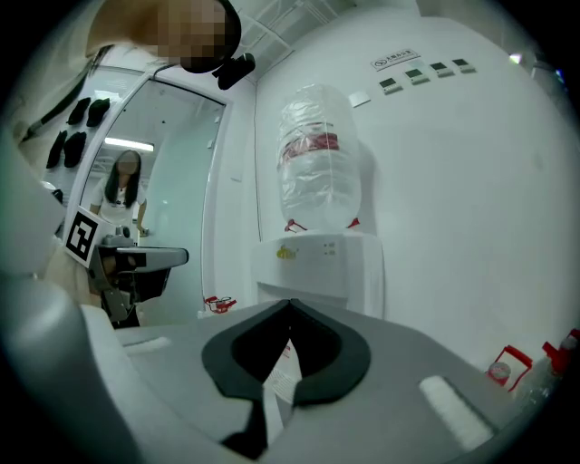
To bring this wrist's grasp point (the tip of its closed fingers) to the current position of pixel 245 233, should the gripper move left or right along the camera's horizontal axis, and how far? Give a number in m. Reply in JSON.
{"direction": "left", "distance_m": 0.333}

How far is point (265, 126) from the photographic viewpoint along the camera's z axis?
90.2 cm

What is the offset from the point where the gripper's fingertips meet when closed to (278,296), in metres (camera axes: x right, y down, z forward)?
(-0.029, 0.117, 0.230)

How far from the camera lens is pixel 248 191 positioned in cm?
96.4

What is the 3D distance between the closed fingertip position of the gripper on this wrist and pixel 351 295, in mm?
139

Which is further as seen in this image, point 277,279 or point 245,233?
point 245,233

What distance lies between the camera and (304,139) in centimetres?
32.1

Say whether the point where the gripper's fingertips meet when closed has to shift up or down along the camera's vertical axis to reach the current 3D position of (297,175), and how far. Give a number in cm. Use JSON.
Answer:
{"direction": "up", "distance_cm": 19.2}

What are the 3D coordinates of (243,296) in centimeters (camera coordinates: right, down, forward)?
(-36.5, 48.5, 93.5)

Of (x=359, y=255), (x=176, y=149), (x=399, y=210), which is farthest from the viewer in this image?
(x=176, y=149)

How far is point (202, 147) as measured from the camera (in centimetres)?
87.3

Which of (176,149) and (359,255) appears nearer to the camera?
(359,255)

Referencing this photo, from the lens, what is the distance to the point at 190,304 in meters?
0.74

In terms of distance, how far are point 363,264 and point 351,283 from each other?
0.04m

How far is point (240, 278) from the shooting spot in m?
0.95

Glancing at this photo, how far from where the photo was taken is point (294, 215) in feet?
1.14

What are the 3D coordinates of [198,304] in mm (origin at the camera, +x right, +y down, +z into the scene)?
(-644, 500, 776)

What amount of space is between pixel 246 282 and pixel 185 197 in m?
0.74

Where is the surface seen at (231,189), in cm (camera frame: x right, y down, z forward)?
(-46.9, -32.2, 98.4)

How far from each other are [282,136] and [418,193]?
0.45 meters

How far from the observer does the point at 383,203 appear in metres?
0.40

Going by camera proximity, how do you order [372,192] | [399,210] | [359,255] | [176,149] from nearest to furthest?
1. [359,255]
2. [399,210]
3. [372,192]
4. [176,149]

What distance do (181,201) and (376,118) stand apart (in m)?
1.17

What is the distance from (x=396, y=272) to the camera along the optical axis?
0.35 m

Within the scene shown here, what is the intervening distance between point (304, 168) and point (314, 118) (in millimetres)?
165

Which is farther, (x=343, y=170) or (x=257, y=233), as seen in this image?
(x=257, y=233)

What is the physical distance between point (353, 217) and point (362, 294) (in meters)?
0.21
